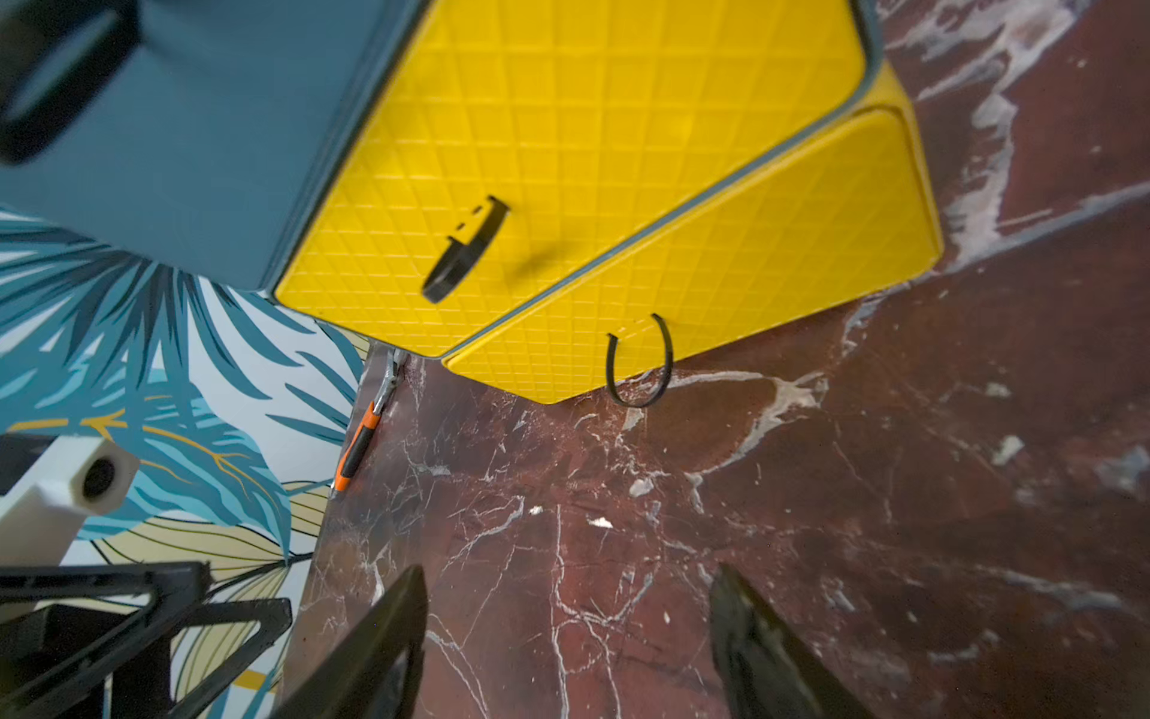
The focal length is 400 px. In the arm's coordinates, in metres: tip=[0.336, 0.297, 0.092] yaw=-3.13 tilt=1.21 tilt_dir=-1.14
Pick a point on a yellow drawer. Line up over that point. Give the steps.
Yellow drawer: pixel (589, 111)
Spot straight below the gripper: (735, 600)
Offset right in the picture ≈ 0.045 m (as if seen from straight overhead; perspective puts the point's pixel left of the landing spot)
Offset up in the picture ≈ 0.082 m
Picture right, in the arm's axes = (cos(yaw), sin(yaw)) = (cos(-3.13), sin(-3.13)) = (-1.000, -0.012)
Picture up, in the arm's axes = (-sin(yaw), cos(yaw)) = (0.012, -1.000)
Move = offset right × picture right + offset up × picture up = 0.045 × (-1.000, -0.012) + 0.082 × (0.012, -1.000) = (-0.044, -0.083) m
Goal = tip + move = (0.336, 0.297) + (-0.044, -0.083) = (0.292, 0.214) m
Distance to move = √((-0.044)² + (-0.083)²) = 0.094 m
Lined up before the move (within 0.02 m)? 0.094 ≥ 0.02, so no
